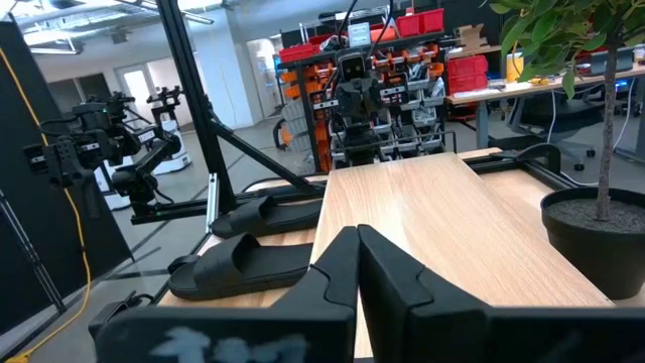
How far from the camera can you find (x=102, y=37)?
4.11 meters

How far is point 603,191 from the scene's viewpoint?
1.178ft

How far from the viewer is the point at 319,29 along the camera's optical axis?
11.689 feet

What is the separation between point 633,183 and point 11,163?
354.3 cm

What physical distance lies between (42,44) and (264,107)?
2835 millimetres

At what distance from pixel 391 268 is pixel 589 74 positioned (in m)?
2.59

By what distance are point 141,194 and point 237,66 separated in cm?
419.0

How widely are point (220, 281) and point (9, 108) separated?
2.08 m

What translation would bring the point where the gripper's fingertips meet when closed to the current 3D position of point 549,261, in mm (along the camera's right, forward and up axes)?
(145, 113, -36)

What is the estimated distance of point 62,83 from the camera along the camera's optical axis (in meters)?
4.18

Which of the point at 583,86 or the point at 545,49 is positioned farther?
the point at 583,86

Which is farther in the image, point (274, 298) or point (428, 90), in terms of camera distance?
point (428, 90)

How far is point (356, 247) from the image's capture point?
85 mm

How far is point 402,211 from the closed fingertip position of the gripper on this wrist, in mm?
239

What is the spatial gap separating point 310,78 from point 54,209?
5.944 feet

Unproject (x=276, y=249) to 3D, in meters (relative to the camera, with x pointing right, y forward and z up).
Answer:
(-0.081, 0.542, -0.112)

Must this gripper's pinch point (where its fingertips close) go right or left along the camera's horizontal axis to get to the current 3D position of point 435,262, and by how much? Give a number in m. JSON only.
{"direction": "right", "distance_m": 0.076}

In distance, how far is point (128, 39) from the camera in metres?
4.15

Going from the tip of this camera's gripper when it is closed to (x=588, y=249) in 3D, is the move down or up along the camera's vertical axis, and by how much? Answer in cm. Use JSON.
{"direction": "down", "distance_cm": 5.3}

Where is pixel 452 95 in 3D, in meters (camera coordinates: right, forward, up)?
(0.838, 2.125, 0.575)

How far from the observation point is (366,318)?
0.09 m

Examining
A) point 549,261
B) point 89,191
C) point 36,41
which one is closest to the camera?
point 549,261

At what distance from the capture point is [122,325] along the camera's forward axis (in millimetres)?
34

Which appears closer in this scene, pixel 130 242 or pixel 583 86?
pixel 583 86

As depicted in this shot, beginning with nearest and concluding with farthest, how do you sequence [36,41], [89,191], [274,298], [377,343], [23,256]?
[377,343], [274,298], [89,191], [23,256], [36,41]

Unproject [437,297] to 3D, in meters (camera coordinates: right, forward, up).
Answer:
(0.021, 0.059, -0.021)

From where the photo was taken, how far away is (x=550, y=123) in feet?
7.18
